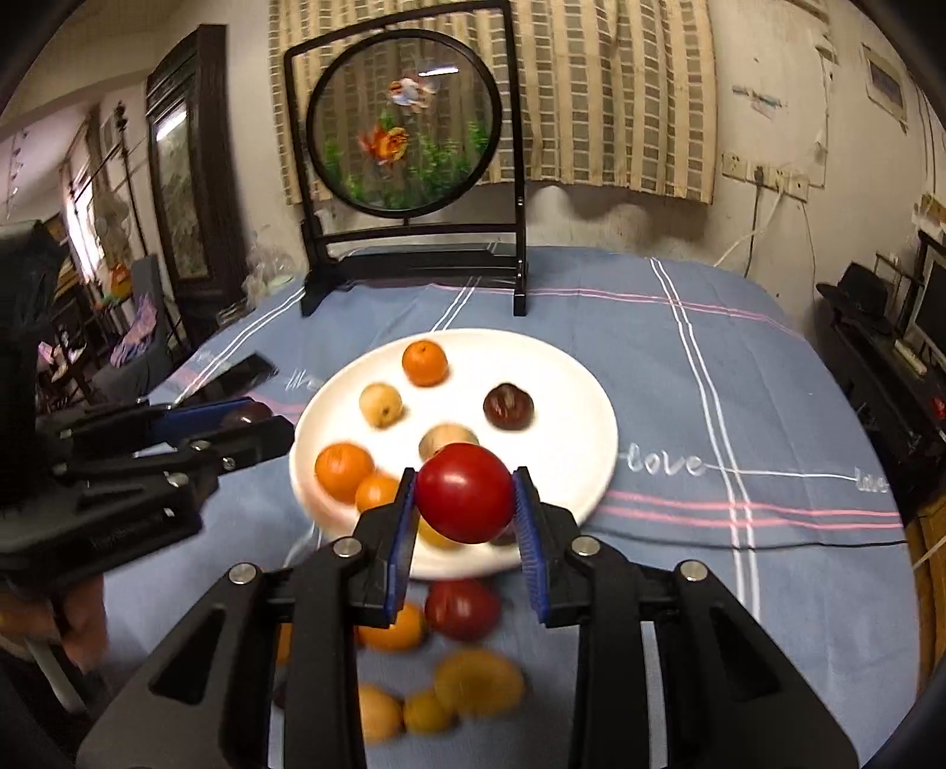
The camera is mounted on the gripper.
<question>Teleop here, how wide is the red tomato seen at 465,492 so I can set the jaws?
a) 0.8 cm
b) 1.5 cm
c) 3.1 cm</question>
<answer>c</answer>
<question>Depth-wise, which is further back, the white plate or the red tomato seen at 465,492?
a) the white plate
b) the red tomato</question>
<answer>a</answer>
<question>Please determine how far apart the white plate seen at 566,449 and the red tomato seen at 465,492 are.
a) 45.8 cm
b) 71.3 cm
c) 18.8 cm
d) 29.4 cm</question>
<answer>c</answer>
